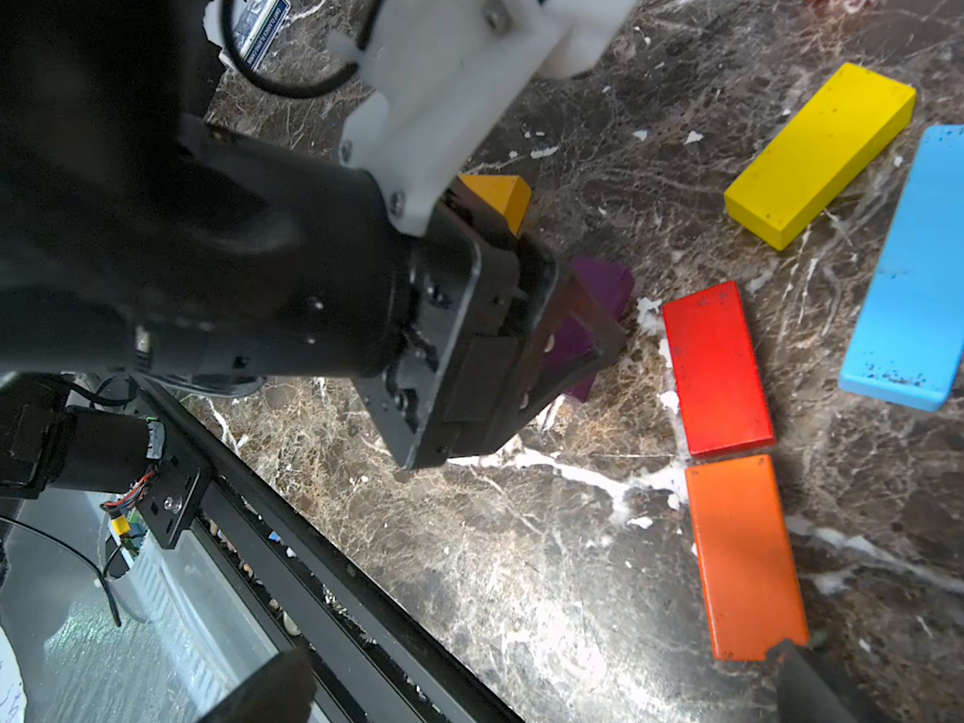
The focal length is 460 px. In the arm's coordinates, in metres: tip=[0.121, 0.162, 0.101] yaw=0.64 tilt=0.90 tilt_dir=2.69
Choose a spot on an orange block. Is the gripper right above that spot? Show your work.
Orange block: at (746, 556)
Spot straight below the gripper: (665, 625)
Offset right in the image ≈ 0.032 m
Offset up in the image ≈ 0.023 m
Image right, in the arm's axes = (cos(yaw), sin(yaw)) = (cos(0.64), sin(0.64)) = (0.802, 0.597)
Image up, in the arm's axes = (-sin(yaw), cos(yaw)) = (-0.597, 0.802)
Move = offset right × image right + offset up × image up = 0.032 × (0.802, 0.597) + 0.023 × (-0.597, 0.802) = (0.012, 0.038) m
Target = tip + move = (0.121, 0.162) + (0.012, 0.038) = (0.133, 0.200) m
Length of the move = √(0.012² + 0.038²) = 0.040 m
Lined up (within 0.02 m)? 0.040 ≥ 0.02, so no
